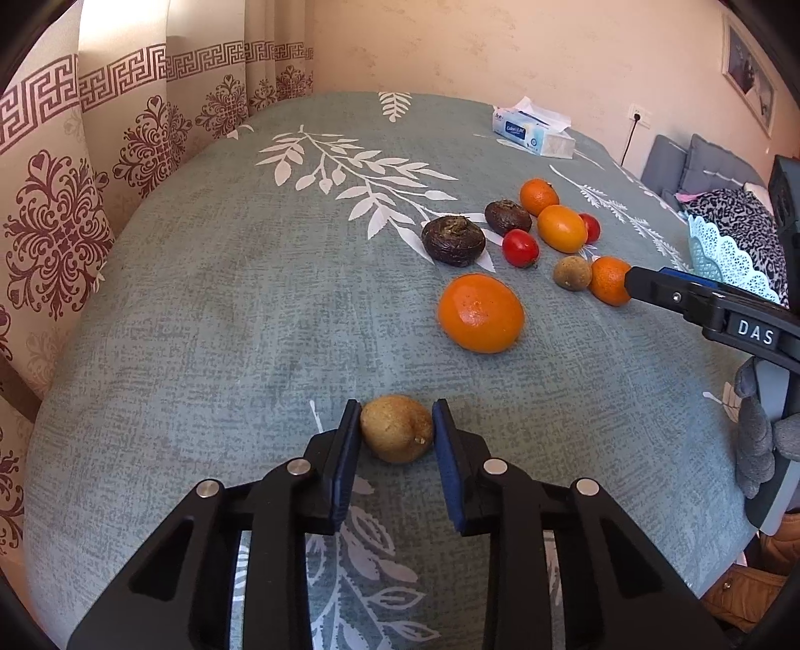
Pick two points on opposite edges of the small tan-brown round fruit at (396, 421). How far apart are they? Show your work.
Real span ≈ 2.7 cm
Endpoints: (396, 394), (396, 464)
Apparent span = 464 - 394 = 70 px
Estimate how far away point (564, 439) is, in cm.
12.5
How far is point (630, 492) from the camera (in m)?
0.105
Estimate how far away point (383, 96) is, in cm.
47.2
